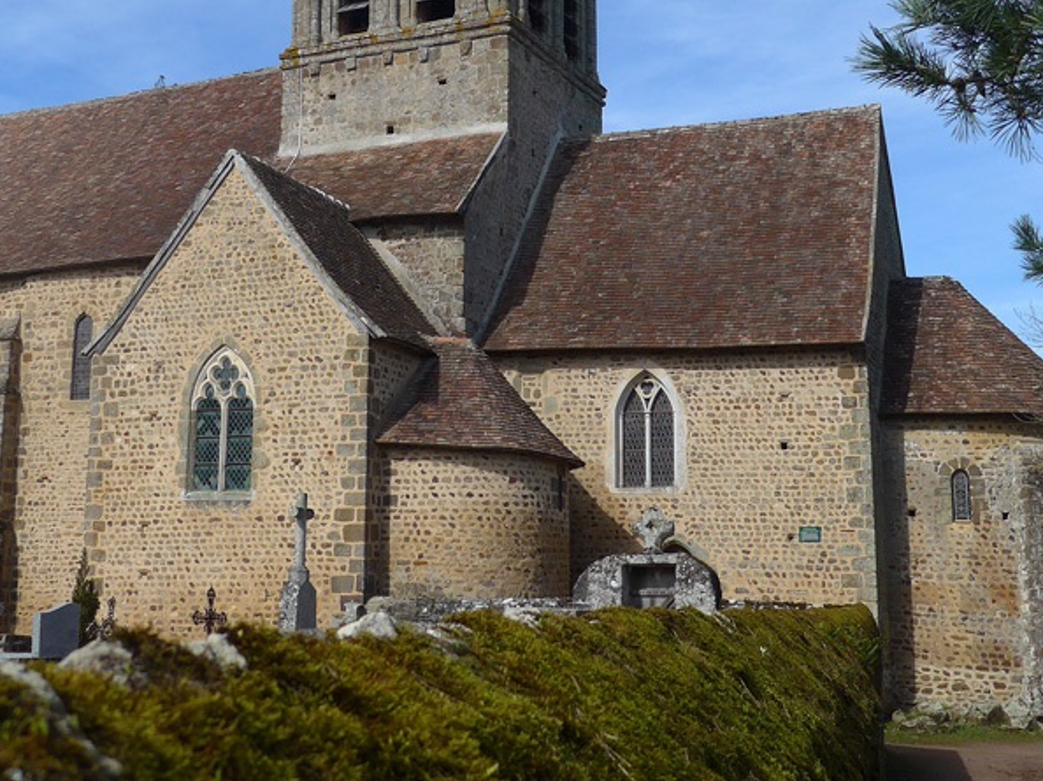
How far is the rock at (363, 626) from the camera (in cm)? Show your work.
Opposite edges: (336, 631), (397, 630)
Real size: about 24.9 cm
Apparent size = sqrt((397 - 336)^2 + (631 - 630)^2) = 61 px
Focal length: about 1450 px
Distance = focal length * real size / apparent size = 1450 * 24.9 / 61 = 591.9 cm
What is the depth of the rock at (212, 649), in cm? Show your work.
Opposite edges: (187, 641), (244, 669)
Real size: about 18.5 cm
Apparent size = sqrt((244 - 187)^2 + (669 - 641)^2) = 64 px
Distance = focal length * real size / apparent size = 1450 * 18.5 / 64 = 419.1 cm
